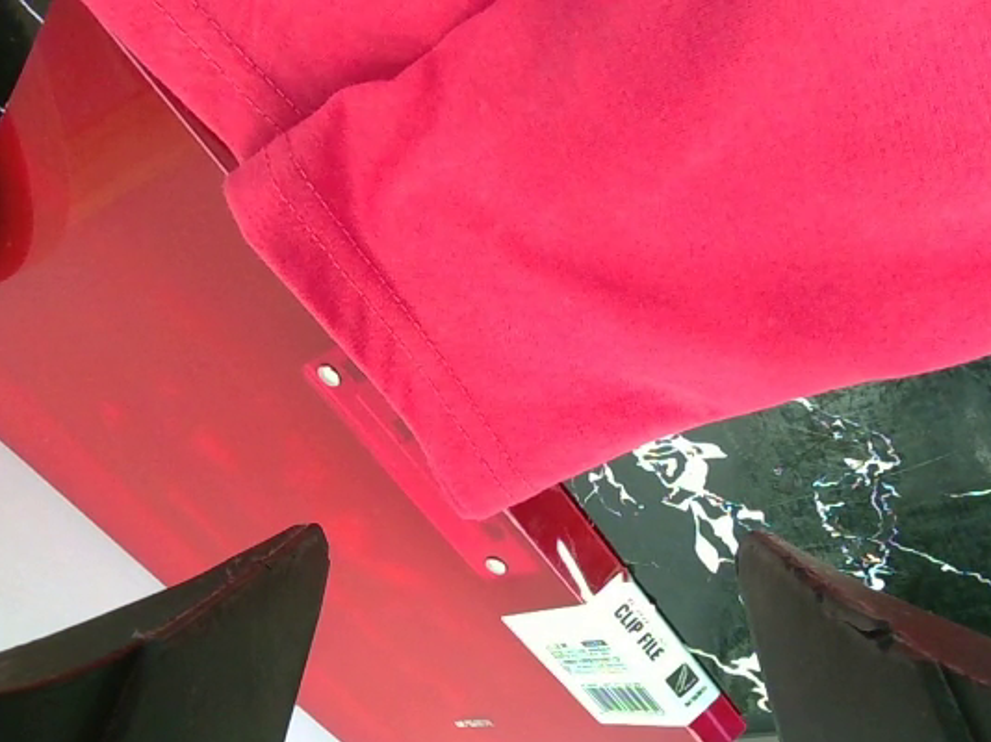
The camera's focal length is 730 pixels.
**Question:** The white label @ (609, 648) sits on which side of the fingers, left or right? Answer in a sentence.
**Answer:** From the hand's current position, the white label @ (609, 648) is to the right.

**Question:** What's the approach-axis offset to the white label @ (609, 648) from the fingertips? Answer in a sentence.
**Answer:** Moving straight along its axis, the tool tip reaches the level of the white label @ (609, 648) after 0.033 m.

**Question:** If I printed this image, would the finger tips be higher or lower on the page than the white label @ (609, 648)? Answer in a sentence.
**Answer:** The finger tips are higher in the image.

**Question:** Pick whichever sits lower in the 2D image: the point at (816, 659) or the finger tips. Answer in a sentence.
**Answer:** In the 2D image, the point at (816, 659) appears lower than the finger tips.

